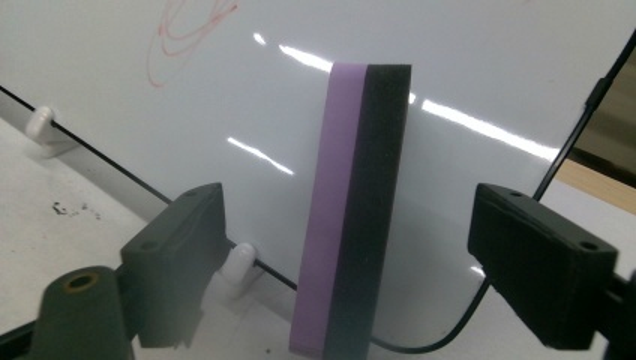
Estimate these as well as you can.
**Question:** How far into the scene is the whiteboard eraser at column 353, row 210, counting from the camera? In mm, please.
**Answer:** 109 mm.

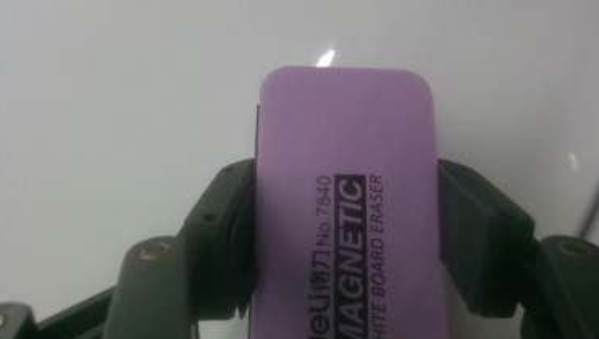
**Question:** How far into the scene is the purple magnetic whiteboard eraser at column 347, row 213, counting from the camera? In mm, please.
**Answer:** 86 mm.

